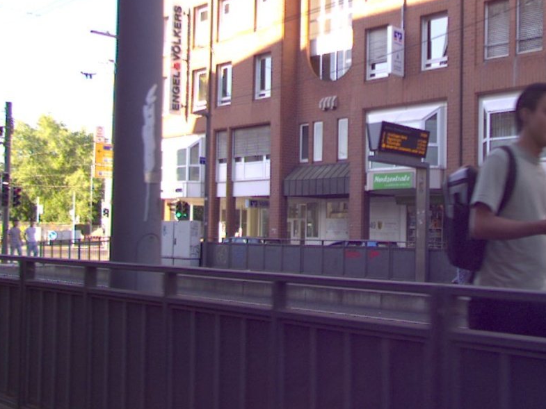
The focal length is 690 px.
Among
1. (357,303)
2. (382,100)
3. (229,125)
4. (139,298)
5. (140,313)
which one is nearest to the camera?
(140,313)

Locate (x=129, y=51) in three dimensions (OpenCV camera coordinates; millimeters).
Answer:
(-723, -761, 3629)

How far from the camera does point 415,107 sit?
86.8ft

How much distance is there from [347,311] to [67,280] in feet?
36.6

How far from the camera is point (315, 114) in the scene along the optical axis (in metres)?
31.4

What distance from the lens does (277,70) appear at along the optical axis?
31.9 m

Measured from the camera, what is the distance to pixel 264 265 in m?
18.6

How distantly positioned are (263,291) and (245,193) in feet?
60.7

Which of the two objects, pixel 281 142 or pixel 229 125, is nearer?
pixel 281 142

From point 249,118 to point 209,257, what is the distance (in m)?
13.9

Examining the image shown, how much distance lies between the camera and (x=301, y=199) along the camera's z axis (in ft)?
112

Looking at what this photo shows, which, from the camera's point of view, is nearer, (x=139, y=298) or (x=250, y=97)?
(x=139, y=298)

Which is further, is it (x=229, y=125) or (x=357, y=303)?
(x=229, y=125)

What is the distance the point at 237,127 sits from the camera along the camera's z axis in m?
33.8

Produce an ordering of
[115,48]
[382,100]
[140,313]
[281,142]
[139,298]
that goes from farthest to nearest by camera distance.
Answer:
[281,142] → [382,100] → [139,298] → [140,313] → [115,48]

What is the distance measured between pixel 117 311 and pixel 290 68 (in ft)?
69.0

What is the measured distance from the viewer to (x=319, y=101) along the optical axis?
1235 inches

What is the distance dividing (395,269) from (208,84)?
22.2m

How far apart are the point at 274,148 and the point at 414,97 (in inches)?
312

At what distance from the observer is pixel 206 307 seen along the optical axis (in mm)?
13525

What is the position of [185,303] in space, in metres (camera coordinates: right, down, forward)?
(-1.74, 1.94, 14.24)

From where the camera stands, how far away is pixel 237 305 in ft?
45.4

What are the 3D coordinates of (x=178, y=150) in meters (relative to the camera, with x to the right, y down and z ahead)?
(-4.78, -2.70, 36.37)
